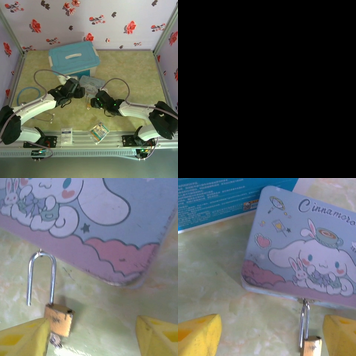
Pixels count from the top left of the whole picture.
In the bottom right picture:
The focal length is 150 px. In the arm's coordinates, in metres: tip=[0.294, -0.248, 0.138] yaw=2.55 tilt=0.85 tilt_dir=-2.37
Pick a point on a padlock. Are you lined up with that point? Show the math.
Padlock: pixel (310, 346)
Spot straight below the gripper: (252, 313)
Gap right in the picture ≈ 0.079 m
Gap up in the picture ≈ -0.043 m
Picture right, in the arm's axes = (cos(yaw), sin(yaw)) = (cos(2.55), sin(2.55)) = (-0.830, 0.558)
Picture up, in the arm's axes = (-sin(yaw), cos(yaw)) = (-0.558, -0.830)
Move = gap right * picture right + gap up * picture up = 0.079 * (-0.830, 0.558) + (-0.043) * (-0.558, -0.830) = (-0.042, 0.080) m
Target = tip + move = (0.294, -0.248) + (-0.042, 0.080) = (0.252, -0.168) m
Distance to move = sqrt((-0.042)^2 + 0.080^2) = 0.090 m
Lined up (within 0.02 m)? 0.090 >= 0.02, so no
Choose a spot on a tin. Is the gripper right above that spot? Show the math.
Tin: pixel (314, 252)
Spot straight below the gripper: (252, 313)
Gap right in the picture ≈ 0.061 m
Gap up in the picture ≈ 0.069 m
Picture right, in the arm's axes = (cos(yaw), sin(yaw)) = (cos(2.55), sin(2.55)) = (-0.830, 0.558)
Picture up, in the arm's axes = (-sin(yaw), cos(yaw)) = (-0.558, -0.830)
Move = gap right * picture right + gap up * picture up = 0.061 * (-0.830, 0.558) + 0.069 * (-0.558, -0.830) = (-0.089, -0.023) m
Target = tip + move = (0.294, -0.248) + (-0.089, -0.023) = (0.205, -0.271) m
Distance to move = sqrt((-0.089)^2 + (-0.023)^2) = 0.092 m
Lined up (within 0.02 m)? 0.092 >= 0.02, so no
